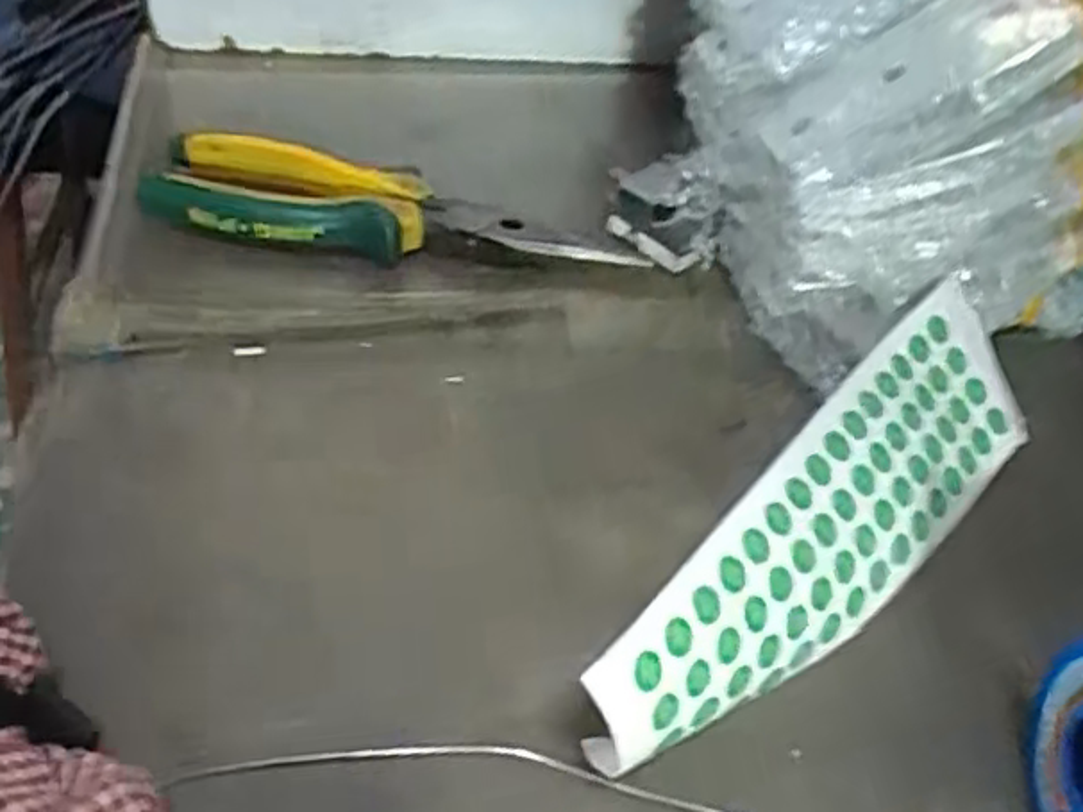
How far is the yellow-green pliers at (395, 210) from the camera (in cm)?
40.9
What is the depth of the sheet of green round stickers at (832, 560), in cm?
30.6
